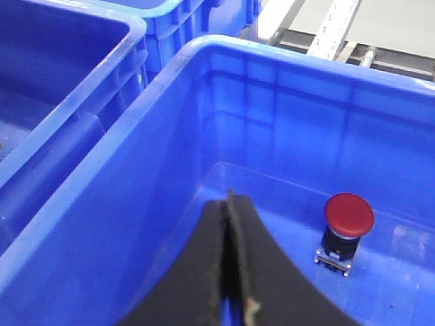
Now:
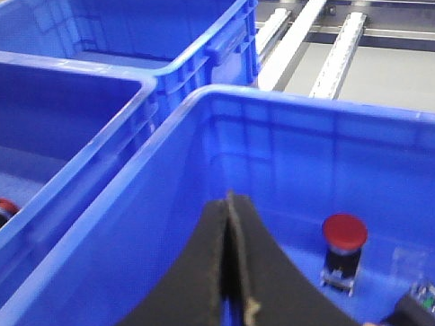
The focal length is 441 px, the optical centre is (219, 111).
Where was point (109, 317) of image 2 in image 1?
[84, 300]
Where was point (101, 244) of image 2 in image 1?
[75, 227]
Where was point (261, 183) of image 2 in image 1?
[259, 146]
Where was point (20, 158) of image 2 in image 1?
out of view
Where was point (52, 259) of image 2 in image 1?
[16, 251]
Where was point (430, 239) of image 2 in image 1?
out of view
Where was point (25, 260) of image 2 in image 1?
out of view
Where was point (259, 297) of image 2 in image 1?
on the gripper
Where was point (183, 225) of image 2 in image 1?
[171, 191]
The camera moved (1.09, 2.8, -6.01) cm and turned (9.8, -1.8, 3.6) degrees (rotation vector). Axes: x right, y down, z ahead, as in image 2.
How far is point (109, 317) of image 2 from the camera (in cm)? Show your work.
Match in image 1: (84, 300)
Lens distortion: small
Corrected for the turn = (84, 300) rotated by (-9.8, 1.8, -3.6) degrees = (102, 404)
Disparity in y = 404 − 317 = 87 px
Pixels from centre = 404 − 111 = 293 px
Depth = (focal length × move down − pixels from centre × move ahead) / disparity = (441 × 2.8 − 293 × (-6.01)) / 87 = (1234.8 − (-1760.93)) / 87 = 2995.73 / 87 = 34.4 cm
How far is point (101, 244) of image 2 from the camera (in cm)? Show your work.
Match in image 1: (75, 227)
Lens distortion: small
Corrected for the turn = (75, 227) rotated by (-9.8, 1.8, -3.6) degrees = (92, 320)
Disparity in y = 320 − 244 = 76 px
Pixels from centre = 320 − 111 = 209 px
Depth = (focal length × move down − pixels from centre × move ahead) / disparity = (441 × 2.8 − 209 × (-6.01)) / 76 = (1234.8 − (-1256.09)) / 76 = 2490.89 / 76 = 32.8 cm
